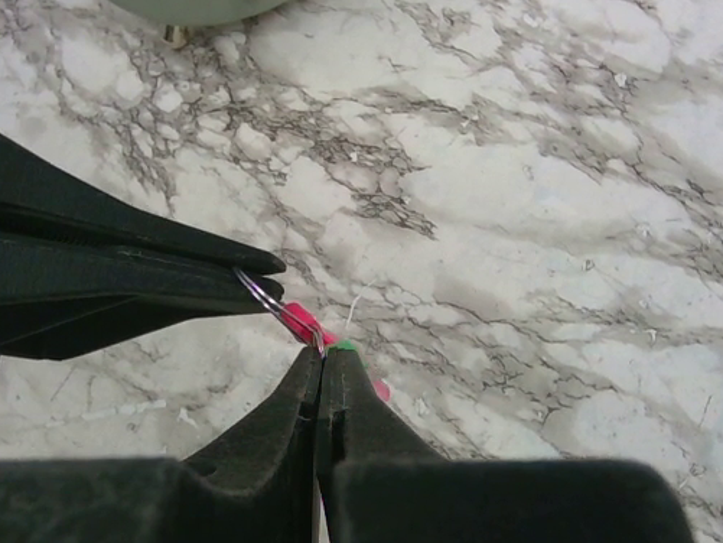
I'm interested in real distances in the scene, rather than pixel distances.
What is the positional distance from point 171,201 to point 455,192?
0.218 meters

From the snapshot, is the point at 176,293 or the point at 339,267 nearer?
the point at 176,293

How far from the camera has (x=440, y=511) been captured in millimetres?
33

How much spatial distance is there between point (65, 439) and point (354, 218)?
25.5 cm

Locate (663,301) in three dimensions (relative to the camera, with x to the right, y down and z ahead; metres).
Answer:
(0.193, 0.019, 0.363)

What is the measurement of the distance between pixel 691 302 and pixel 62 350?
0.356 meters

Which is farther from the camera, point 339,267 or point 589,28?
point 589,28

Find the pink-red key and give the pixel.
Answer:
(305, 324)

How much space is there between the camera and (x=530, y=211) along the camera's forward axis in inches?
15.67

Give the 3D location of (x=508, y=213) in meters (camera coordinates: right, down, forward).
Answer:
(0.103, -0.041, 0.400)

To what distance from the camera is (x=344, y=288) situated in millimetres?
397

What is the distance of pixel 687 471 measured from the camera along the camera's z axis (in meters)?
0.326

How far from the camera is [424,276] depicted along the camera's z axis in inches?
15.43

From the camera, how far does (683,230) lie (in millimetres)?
378

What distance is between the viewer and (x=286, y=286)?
40.4 cm

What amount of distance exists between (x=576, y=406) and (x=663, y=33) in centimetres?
29.4

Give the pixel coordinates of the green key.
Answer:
(348,345)

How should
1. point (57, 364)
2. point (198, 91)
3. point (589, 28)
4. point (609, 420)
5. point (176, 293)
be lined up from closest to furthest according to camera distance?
point (176, 293), point (609, 420), point (57, 364), point (589, 28), point (198, 91)

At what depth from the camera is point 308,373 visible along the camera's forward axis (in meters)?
0.121
